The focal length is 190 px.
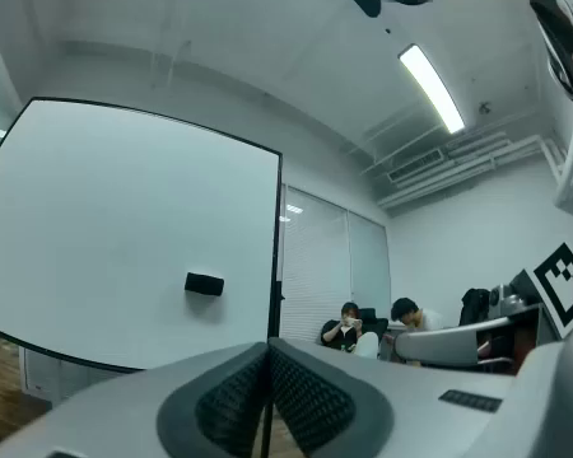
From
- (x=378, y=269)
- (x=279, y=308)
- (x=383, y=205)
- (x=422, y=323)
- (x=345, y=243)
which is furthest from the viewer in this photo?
(x=383, y=205)

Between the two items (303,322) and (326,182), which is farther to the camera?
(326,182)

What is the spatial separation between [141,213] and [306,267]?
188.4 centimetres

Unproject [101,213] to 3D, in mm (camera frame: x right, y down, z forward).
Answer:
(-540, -59, 421)

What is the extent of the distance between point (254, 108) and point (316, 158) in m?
1.15

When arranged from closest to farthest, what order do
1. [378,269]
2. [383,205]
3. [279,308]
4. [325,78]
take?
[279,308], [325,78], [378,269], [383,205]

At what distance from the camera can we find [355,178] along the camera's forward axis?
11.127 feet

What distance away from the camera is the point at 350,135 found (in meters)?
2.90

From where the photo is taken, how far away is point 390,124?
2.63 meters

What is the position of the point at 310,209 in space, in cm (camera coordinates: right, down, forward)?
(30.7, -25.9, 250.2)

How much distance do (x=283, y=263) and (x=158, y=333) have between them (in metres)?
1.64

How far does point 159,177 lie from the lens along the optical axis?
1.797ft

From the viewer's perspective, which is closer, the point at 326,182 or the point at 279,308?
the point at 279,308

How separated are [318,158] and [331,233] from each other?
119.3 cm

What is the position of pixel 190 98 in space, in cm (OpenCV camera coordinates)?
(-107.1, -153.9, 185.1)

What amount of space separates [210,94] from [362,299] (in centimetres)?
342.1

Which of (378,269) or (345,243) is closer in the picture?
(345,243)

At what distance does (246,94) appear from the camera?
2186 mm

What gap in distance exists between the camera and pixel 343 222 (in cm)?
283.4

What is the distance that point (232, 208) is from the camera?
656mm

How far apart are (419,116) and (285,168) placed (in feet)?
7.21

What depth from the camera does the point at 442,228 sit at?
2741 millimetres

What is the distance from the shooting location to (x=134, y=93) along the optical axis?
1.46m
